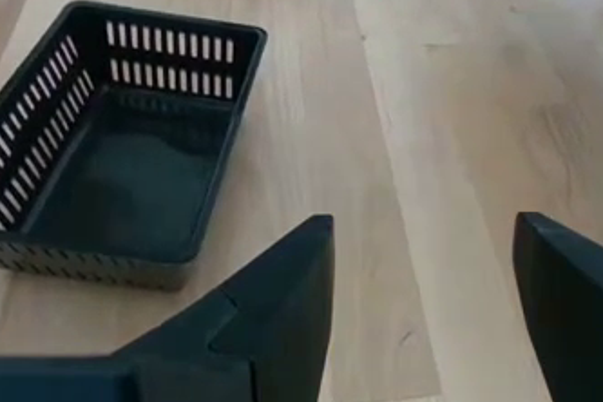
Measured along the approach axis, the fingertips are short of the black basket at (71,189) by 0.177 m.
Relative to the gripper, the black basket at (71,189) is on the left.
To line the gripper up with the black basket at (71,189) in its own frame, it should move 0.162 m left and 0.076 m down.
